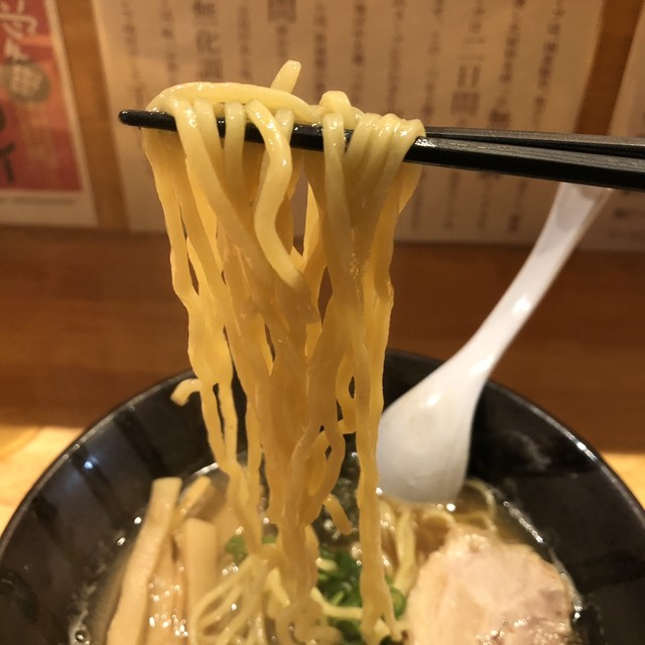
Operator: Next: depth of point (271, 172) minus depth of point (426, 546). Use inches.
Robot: Depth difference is -4.6in.
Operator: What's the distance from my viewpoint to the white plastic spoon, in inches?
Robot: Around 15.0in.
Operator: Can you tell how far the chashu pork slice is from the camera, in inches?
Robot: The chashu pork slice sits about 14.2in away.
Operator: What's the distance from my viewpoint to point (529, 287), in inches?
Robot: Approximately 15.8in.
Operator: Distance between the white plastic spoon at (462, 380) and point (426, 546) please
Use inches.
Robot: Somewhere around 2.4in.
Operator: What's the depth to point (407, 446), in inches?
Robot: 15.1in from the camera.
